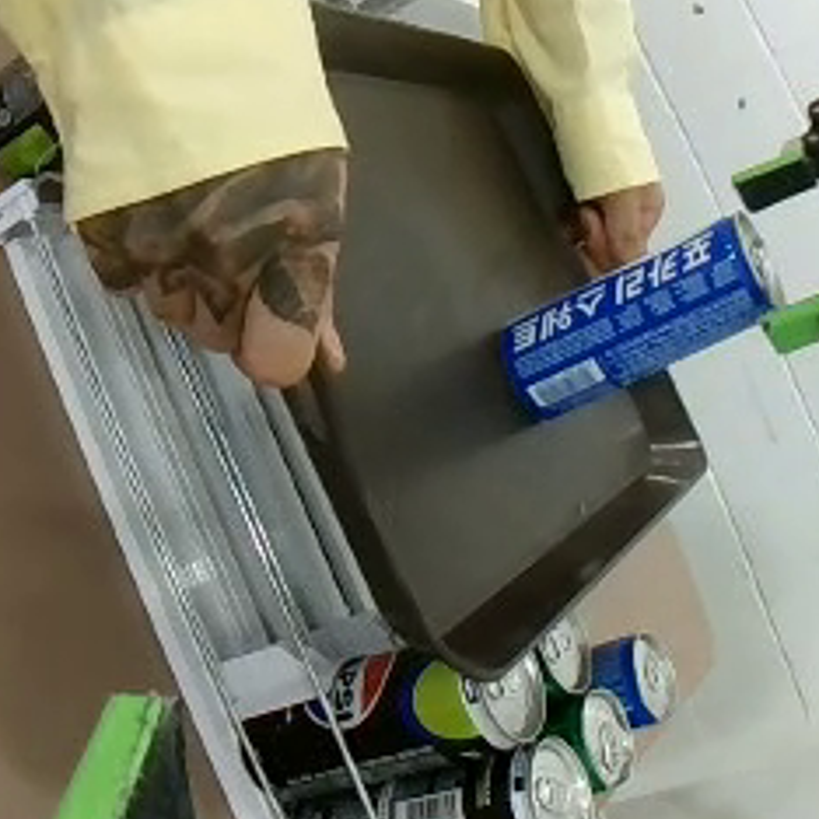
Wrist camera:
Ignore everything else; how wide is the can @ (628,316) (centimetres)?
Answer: 5 centimetres.
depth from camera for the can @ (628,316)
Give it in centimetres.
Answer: 58 centimetres.
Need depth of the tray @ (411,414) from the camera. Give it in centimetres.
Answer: 53 centimetres.
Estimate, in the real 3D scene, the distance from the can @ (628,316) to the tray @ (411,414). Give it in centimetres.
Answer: 12 centimetres.
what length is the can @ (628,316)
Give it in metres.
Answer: 0.14 metres.
